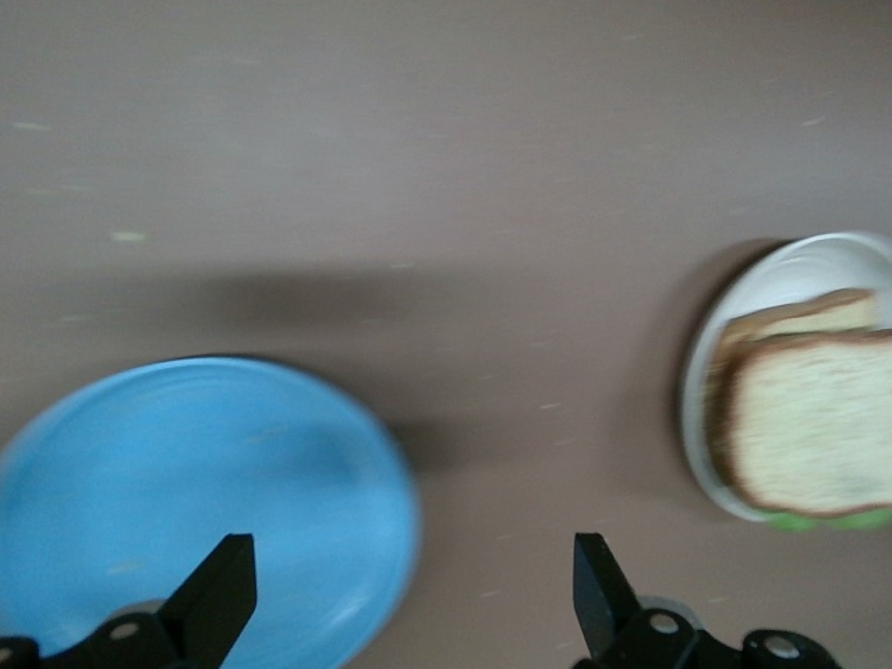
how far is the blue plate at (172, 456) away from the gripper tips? 6.7 inches
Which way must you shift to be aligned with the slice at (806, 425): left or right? right
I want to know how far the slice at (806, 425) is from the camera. 14.2 inches
